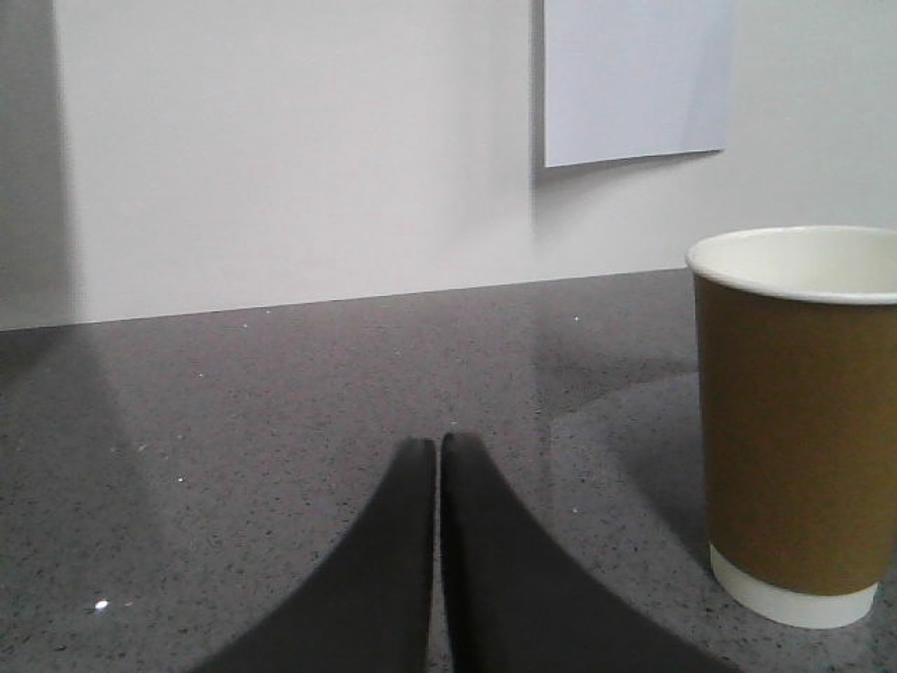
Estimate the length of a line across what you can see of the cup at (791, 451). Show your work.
Real size ≈ 14.9 cm
Edges: (791, 227), (791, 626)
Size in the image = 626 - 227 = 399 px
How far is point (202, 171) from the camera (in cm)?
61.8
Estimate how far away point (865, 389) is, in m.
0.213
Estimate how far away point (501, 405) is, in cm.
42.0
